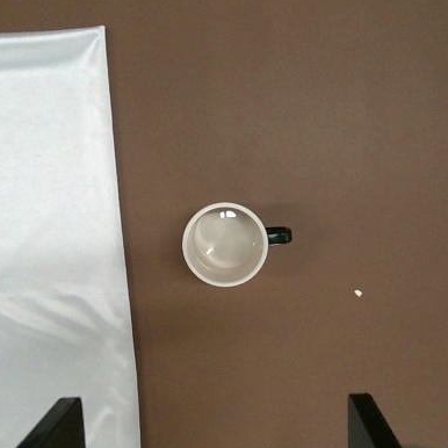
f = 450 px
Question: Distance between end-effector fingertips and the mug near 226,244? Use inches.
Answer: 16.5 in

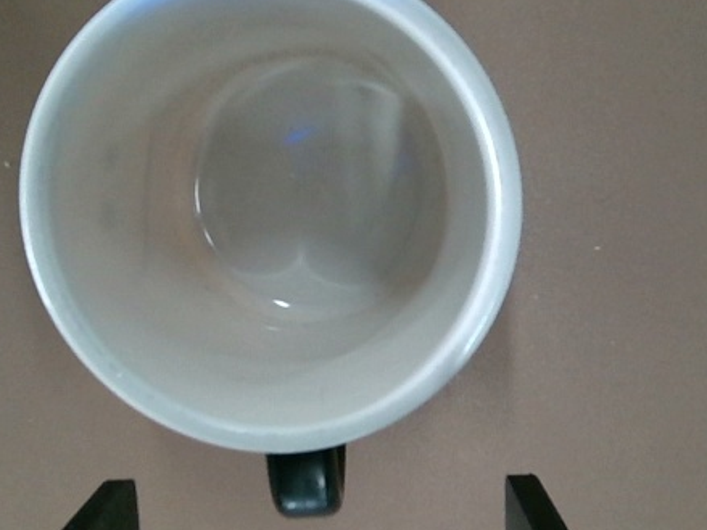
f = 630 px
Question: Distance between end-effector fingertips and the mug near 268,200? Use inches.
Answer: 3.5 in

